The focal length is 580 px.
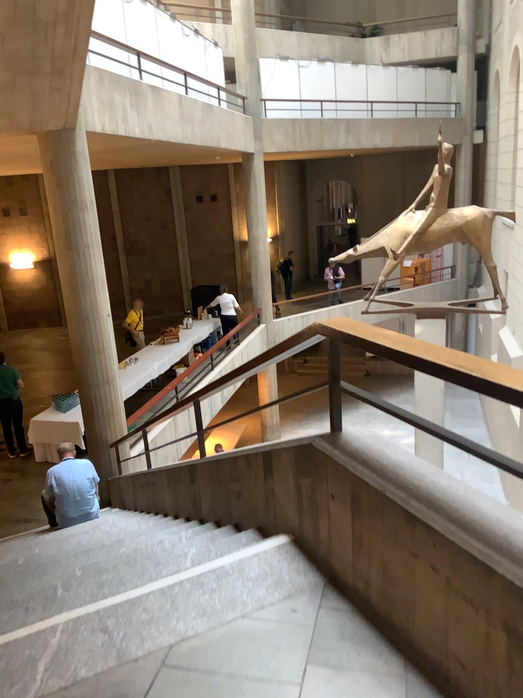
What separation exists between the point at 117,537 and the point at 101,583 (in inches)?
50.9

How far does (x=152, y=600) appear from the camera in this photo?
2127mm

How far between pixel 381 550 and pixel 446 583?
0.95 ft

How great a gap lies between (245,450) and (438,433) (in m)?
1.31

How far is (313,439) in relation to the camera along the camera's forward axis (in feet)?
7.45

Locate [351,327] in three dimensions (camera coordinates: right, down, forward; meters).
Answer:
(0.31, -0.05, 1.94)

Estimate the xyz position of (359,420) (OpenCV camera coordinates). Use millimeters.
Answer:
(390, 309, 2275)

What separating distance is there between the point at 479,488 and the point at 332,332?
26.8 inches

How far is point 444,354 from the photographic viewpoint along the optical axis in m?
1.60

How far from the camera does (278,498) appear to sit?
255cm

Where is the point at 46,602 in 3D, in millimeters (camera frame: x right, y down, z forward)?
(-936, 1142, 2529)

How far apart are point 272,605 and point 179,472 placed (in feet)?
6.40

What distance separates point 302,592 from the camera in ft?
6.93

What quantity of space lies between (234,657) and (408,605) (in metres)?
0.58

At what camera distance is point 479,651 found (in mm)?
1482

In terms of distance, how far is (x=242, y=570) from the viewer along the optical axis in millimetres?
2258

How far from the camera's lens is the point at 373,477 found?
186 centimetres

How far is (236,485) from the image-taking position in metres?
3.05
